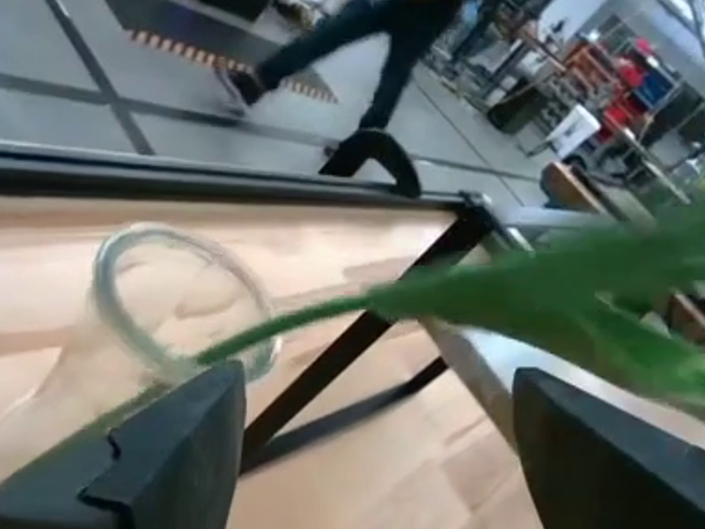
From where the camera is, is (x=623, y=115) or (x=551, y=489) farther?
(x=623, y=115)

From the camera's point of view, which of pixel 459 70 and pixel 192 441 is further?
pixel 459 70

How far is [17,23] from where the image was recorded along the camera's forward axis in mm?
2018

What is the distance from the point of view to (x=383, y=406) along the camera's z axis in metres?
0.400

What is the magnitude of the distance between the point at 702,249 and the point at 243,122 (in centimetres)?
263.7

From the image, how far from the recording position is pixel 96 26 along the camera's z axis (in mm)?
2343

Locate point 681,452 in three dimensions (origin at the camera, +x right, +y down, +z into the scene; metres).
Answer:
(0.040, 0.023, 0.073)

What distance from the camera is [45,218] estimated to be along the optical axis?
321 mm

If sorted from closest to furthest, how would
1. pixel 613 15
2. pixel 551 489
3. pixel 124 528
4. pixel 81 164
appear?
pixel 124 528 < pixel 551 489 < pixel 81 164 < pixel 613 15

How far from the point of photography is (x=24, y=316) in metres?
0.272

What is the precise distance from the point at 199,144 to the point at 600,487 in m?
2.317

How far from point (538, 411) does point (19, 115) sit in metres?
1.953

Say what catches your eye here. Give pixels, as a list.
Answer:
- clear glass vase [155,317]

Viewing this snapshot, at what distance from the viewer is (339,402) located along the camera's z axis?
14.68 inches

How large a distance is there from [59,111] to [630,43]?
14.448ft

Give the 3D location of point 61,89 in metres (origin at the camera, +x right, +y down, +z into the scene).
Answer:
(-0.950, -0.569, 1.930)

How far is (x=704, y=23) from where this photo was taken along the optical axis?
4458 millimetres

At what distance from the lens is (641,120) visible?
480.0 cm
